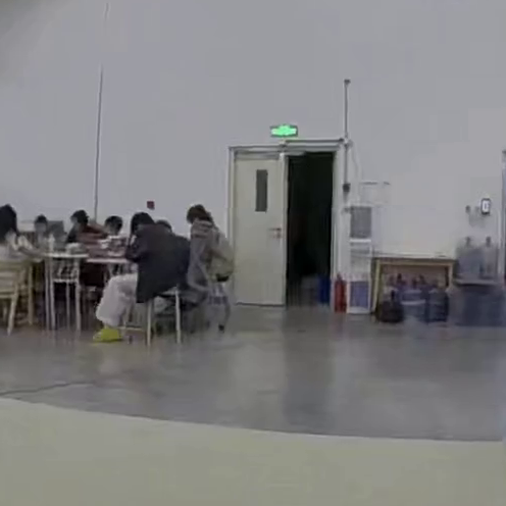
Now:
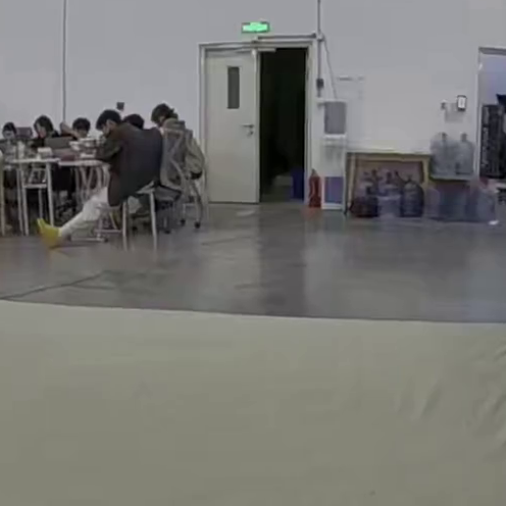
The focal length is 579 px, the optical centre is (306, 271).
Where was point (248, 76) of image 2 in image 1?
[276, 179]
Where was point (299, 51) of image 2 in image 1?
[326, 155]
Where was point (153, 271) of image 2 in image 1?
[175, 372]
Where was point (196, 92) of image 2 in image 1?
[225, 194]
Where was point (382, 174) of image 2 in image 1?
[407, 279]
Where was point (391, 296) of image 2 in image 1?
[411, 403]
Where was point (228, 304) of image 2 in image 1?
[247, 409]
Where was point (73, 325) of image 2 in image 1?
[84, 431]
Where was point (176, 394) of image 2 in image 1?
out of view
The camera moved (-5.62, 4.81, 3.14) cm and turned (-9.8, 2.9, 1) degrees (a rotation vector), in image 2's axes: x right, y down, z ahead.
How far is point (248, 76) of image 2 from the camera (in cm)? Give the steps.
Match in image 1: (276, 179)
Lens distortion: too large to triangulate
Depth ≈ 711.6 cm
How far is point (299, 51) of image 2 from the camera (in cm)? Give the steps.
Match in image 1: (326, 155)
Lens distortion: too large to triangulate
Depth ≈ 710.6 cm
